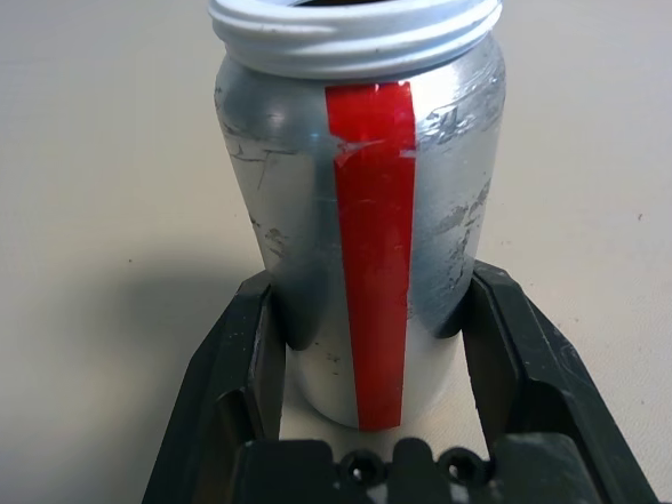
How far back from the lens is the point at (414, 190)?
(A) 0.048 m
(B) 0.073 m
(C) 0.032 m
(B)
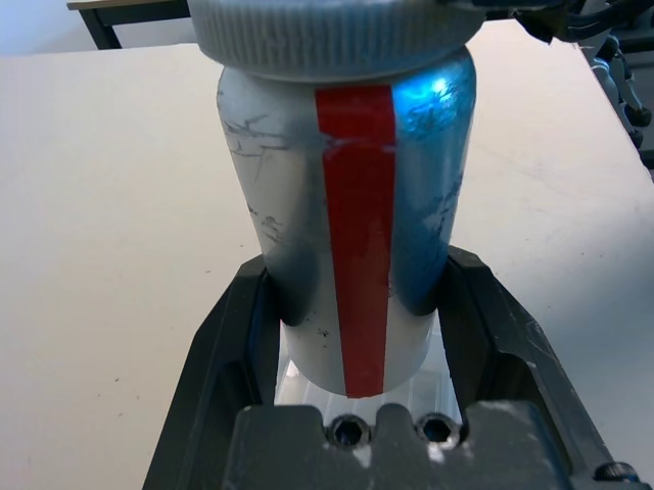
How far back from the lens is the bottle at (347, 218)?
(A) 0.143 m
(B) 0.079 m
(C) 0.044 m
(B)
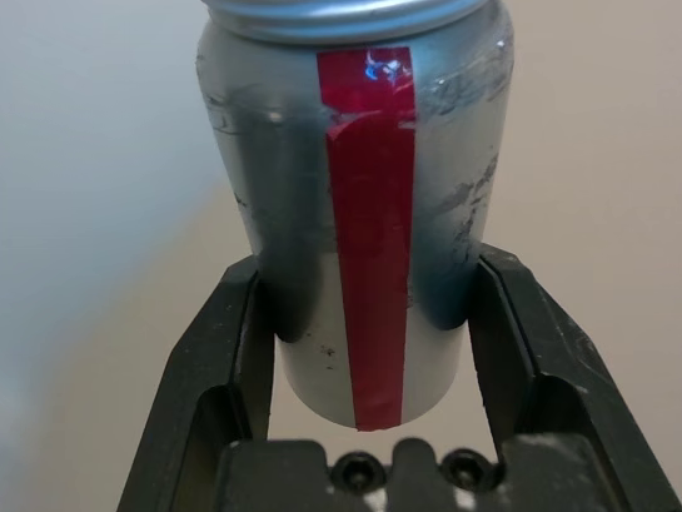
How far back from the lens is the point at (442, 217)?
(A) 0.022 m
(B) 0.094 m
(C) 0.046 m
(B)
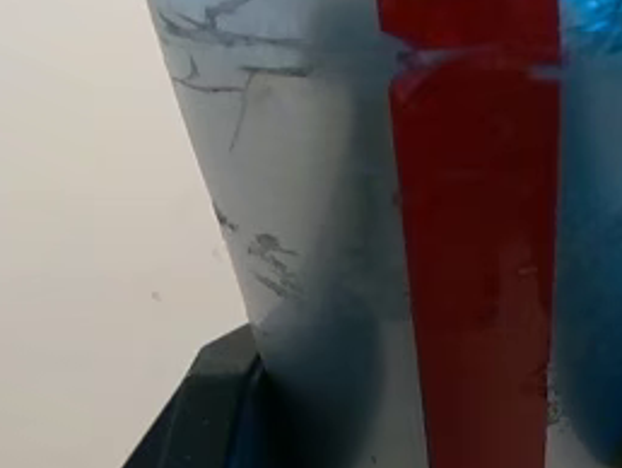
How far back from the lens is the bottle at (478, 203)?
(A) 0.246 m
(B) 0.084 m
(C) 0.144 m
(B)
